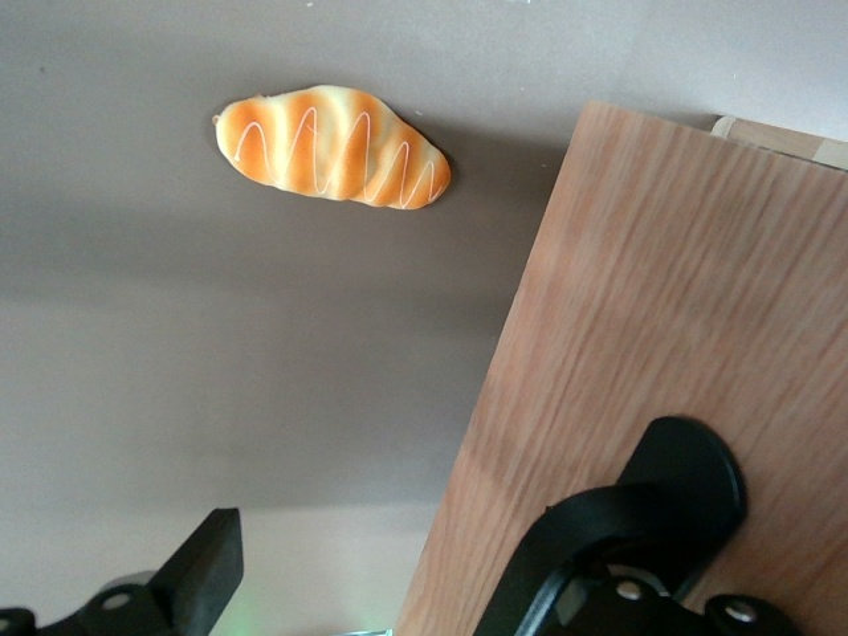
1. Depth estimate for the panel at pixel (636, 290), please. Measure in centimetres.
14.2
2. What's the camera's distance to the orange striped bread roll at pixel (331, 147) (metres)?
0.275
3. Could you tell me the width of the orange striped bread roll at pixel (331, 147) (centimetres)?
5.9
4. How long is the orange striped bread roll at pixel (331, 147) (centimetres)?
13.3
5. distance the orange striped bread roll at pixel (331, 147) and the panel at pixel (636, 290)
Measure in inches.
7.6
